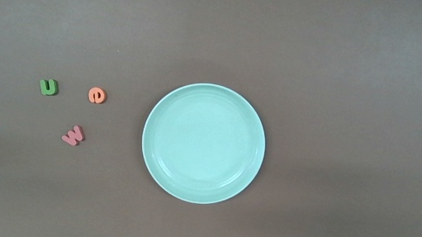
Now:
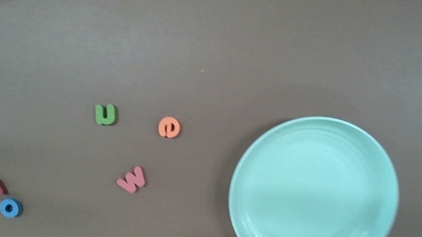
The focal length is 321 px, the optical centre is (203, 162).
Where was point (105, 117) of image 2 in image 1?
[48, 89]
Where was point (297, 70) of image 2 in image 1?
[188, 48]
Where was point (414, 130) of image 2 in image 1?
[278, 91]
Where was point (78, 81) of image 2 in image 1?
[25, 62]
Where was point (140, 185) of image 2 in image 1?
[79, 139]
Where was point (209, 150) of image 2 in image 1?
[128, 111]
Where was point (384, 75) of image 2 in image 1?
[253, 50]
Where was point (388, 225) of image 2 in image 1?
[259, 162]
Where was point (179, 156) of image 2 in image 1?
[106, 117]
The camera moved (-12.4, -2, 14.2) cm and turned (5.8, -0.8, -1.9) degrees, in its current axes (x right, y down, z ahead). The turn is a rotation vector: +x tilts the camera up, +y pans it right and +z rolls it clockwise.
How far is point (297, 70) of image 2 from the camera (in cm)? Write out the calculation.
Same point in image 1: (188, 48)
Lens distortion: small
Corrected for the turn = (188, 48) rotated by (-5.8, 0.8, 1.9) degrees = (196, 83)
Disparity in x = 196 - 297 = -101 px
Pixels from centre = 196 - 203 = -7 px
Depth = (focal length * move right - pixels from centre * move ahead) / disparity = (321 * (-12.4) - (-7) * 14.2) / (-101) = (-3980.4 - (-99.4)) / (-101) = -3881 / (-101) = 38.4 cm
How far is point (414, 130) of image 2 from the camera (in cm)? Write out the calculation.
Same point in image 1: (278, 91)
Lens distortion: small
Corrected for the turn = (278, 91) rotated by (-5.8, 0.8, 1.9) degrees = (283, 127)
Disparity in x = 283 - 414 = -131 px
Pixels from centre = 283 - 203 = 80 px
Depth = (focal length * move right - pixels from centre * move ahead) / disparity = (321 * (-12.4) - 80 * 14.2) / (-131) = (-3980.4 - 1136) / (-131) = -5116.4 / (-131) = 39.1 cm
